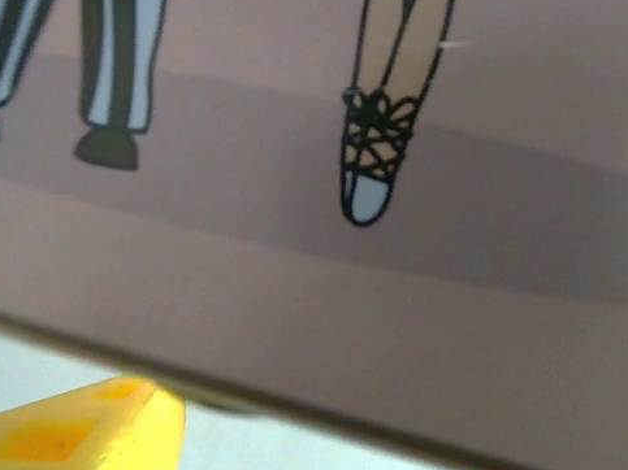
The surface at (141,395) appears at a camera distance of 3.2 inches.
The surface at (212,451) lies at roughly 5.6 inches from the camera.
The camera is separated from the surface at (21,452) by 2.8 inches.
The distance from the camera to the surface at (300,457) is 5.4 inches.
Out of the surface at (169,392) and the surface at (37,370), closest to the camera is the surface at (169,392).
The camera is separated from the surface at (20,464) by 2.4 inches.
